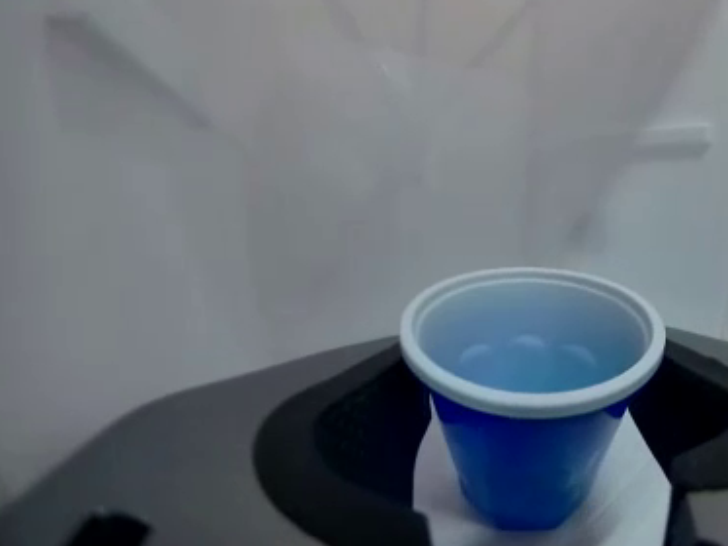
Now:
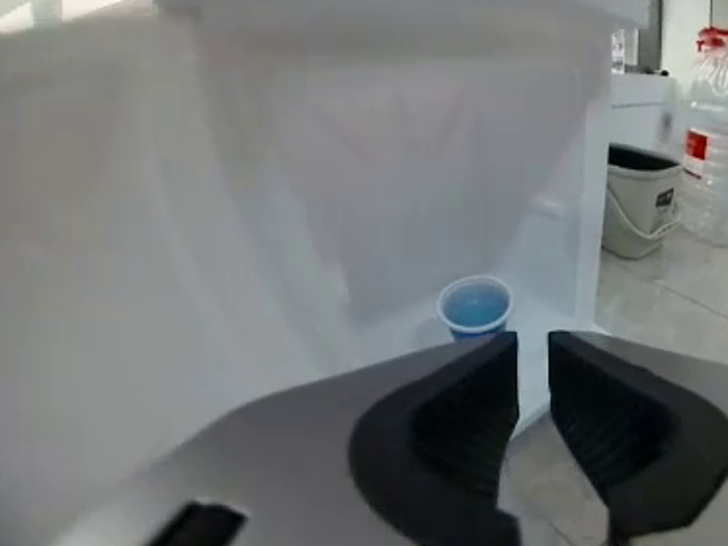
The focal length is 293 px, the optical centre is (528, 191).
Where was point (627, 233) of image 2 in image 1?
hidden
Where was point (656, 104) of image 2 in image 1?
hidden
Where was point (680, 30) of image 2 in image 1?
hidden
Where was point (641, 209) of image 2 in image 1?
hidden
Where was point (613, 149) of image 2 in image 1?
hidden
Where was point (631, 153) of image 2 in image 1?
hidden
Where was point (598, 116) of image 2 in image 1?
out of view
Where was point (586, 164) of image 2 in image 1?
out of view
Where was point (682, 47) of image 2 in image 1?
hidden
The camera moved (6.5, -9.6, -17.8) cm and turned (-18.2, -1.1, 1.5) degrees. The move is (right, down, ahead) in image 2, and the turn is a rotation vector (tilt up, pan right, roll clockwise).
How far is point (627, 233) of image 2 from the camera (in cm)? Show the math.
In image 1: hidden, so can't triangulate
Depth ≈ 54.5 cm
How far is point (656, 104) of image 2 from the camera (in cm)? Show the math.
In image 1: hidden, so can't triangulate
Depth ≈ 88.2 cm
